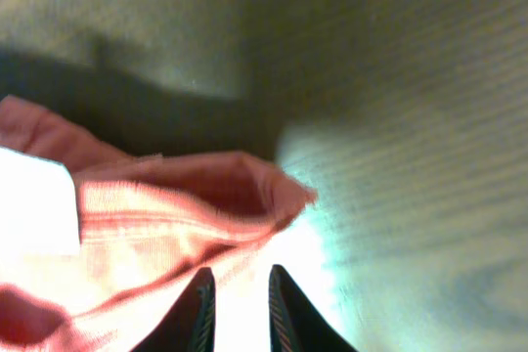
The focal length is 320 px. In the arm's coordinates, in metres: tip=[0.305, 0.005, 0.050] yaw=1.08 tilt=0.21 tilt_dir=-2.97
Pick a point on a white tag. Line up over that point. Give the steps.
White tag: pixel (25, 204)
Going straight down, the gripper lands at: (251, 234)
Error right in the picture ≈ -0.090 m
Error up in the picture ≈ 0.013 m
Picture right, in the arm's axes = (cos(yaw), sin(yaw)) = (cos(1.08), sin(1.08)) = (0.471, 0.882)
Picture up, in the arm's axes = (-sin(yaw), cos(yaw)) = (-0.882, 0.471)
Move = error right × picture right + error up × picture up = -0.090 × (0.471, 0.882) + 0.013 × (-0.882, 0.471) = (-0.054, -0.073) m
New position = tip + move = (0.305, 0.005) + (-0.054, -0.073) = (0.251, -0.068) m
Length of the move = √((-0.054)² + (-0.073)²) = 0.091 m
Lined up to begin with (within 0.02 m)? 0.091 ≥ 0.02, so no
